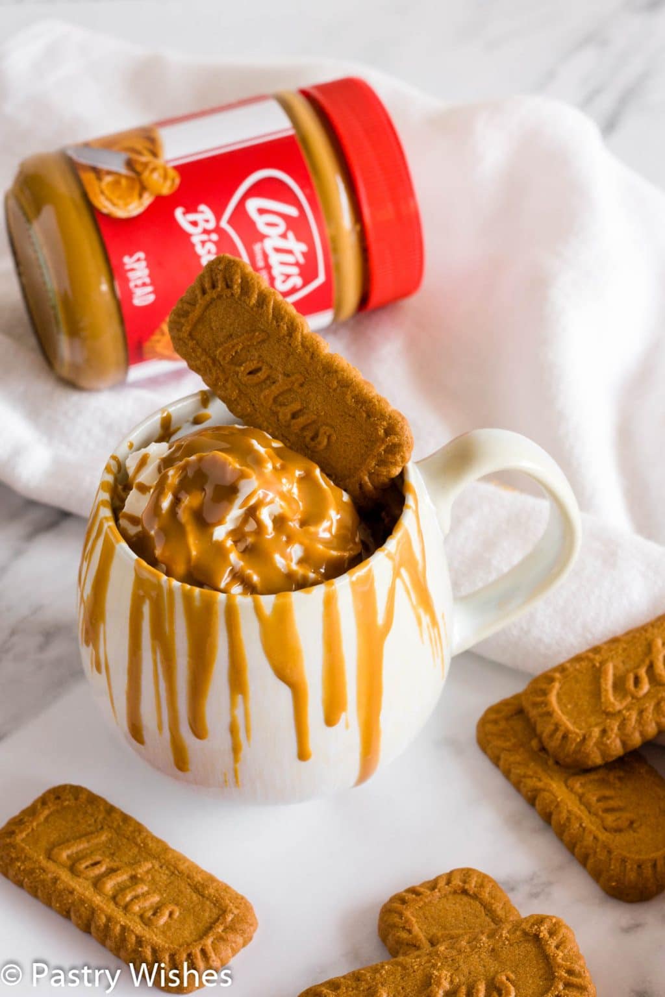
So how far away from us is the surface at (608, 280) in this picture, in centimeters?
57 cm
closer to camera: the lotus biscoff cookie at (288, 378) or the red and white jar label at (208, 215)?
the lotus biscoff cookie
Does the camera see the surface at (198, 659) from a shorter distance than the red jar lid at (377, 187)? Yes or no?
yes
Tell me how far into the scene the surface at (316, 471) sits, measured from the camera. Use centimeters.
43 cm
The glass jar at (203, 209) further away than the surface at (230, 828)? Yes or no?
yes
